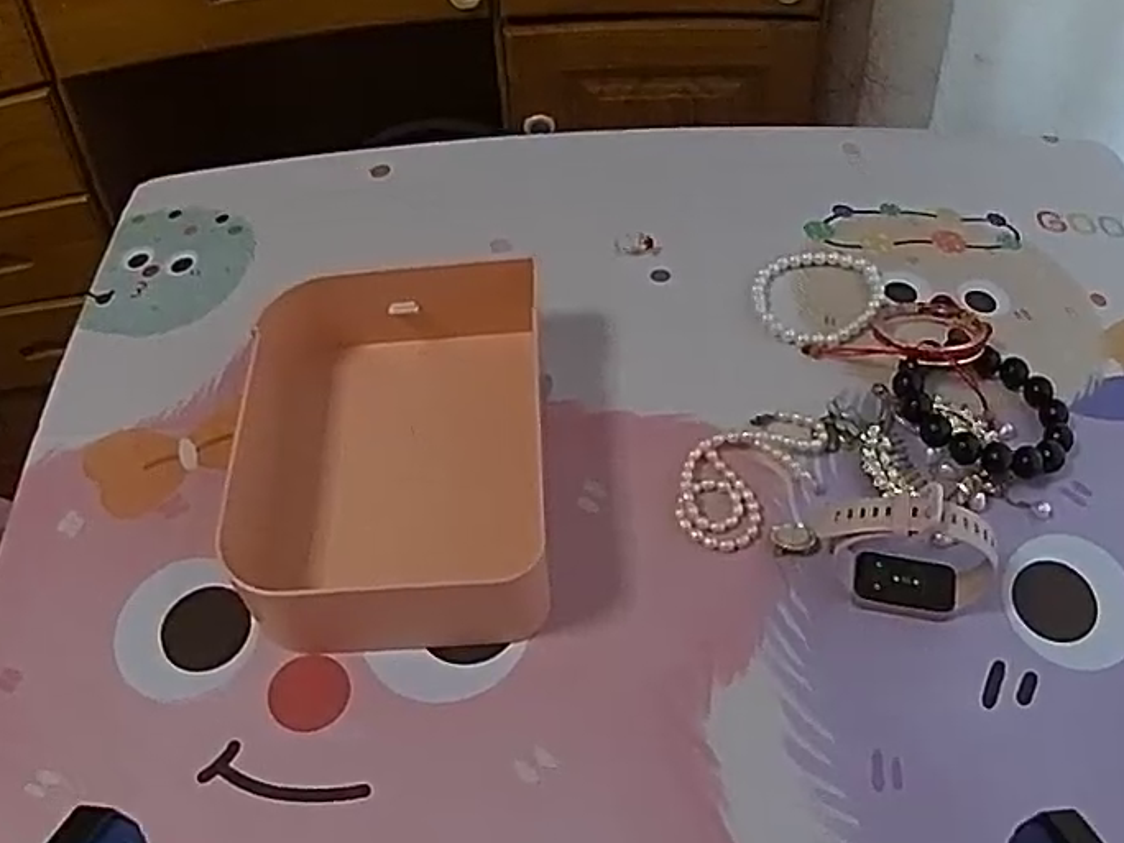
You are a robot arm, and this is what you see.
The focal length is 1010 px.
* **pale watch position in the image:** (909, 571)
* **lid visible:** False
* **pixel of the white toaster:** No white toaster in view
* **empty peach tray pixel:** (391, 456)
